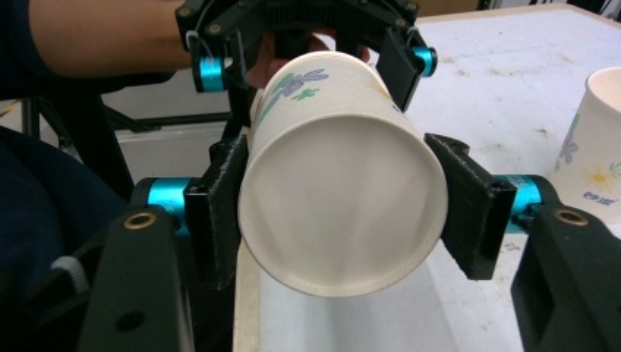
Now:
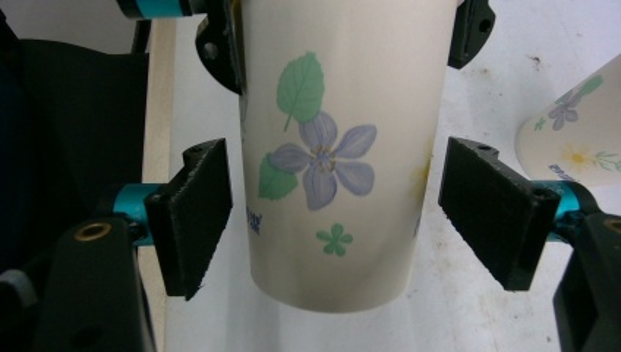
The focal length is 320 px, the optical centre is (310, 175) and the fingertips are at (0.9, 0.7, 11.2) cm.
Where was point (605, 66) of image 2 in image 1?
[579, 106]
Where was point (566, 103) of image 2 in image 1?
[566, 142]
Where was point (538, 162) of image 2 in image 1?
[572, 196]
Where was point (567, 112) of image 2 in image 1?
[569, 146]
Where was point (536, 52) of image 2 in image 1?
[541, 126]
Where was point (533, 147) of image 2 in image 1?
[563, 184]
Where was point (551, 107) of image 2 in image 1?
[560, 151]
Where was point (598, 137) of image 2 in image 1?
[601, 153]
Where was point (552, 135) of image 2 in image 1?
[570, 168]
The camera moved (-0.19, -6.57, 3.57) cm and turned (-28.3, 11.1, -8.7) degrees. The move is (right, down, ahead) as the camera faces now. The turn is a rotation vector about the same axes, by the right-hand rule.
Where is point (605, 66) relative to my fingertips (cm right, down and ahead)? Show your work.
Same point in image 1: (579, 106)
Lens distortion: small
Corrected for the turn = (579, 106) rotated by (28.3, -11.1, 8.7) degrees = (549, -23)
Shift in y = -23 - 66 = -89 px
Pixels from centre = -23 - 175 = -198 px
Depth = (focal length · move down - pixels from centre · move ahead) / shift = (320 · (-6.57) - (-198) · 3.57) / (-89) = (-2102.4 - (-706.86)) / (-89) = -1395.54 / (-89) = 15.7 cm
Right of the camera = (x - centre x) · depth / focal length = (605 - 310) · 15.7 / 320 = 14.5 cm
Down from the camera = (y - centre y) · depth / focal length = (66 - 175) · 15.7 / 320 = -5.3 cm
From the fingertips = (right, down, depth) - fingertips = (14.5, -5.3, 15.7) - (0.9, 0.7, 11.2) = (13.6, -6.0, 4.5) cm
Is that point where the fingertips would close? no
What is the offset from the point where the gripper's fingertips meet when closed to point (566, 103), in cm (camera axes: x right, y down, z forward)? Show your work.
Same point in image 1: (566, 142)
Lens distortion: small
Corrected for the turn = (566, 142) rotated by (28.3, -11.1, 8.7) degrees = (519, 15)
Shift in y = 15 - 103 = -88 px
Pixels from centre = 15 - 175 = -160 px
Depth = (focal length · move down - pixels from centre · move ahead) / shift = (320 · (-6.57) - (-160) · 3.57) / (-88) = (-2102.4 - (-571.2)) / (-88) = -1531.2 / (-88) = 17.4 cm
Right of the camera ≈ 14.1 cm
Down from the camera ≈ -4.0 cm
From the fingertips = (right, down, depth) - fingertips = (14.1, -4.0, 17.4) - (0.9, 0.7, 11.2) = (13.2, -4.7, 6.2) cm
Is that point where the fingertips would close? no
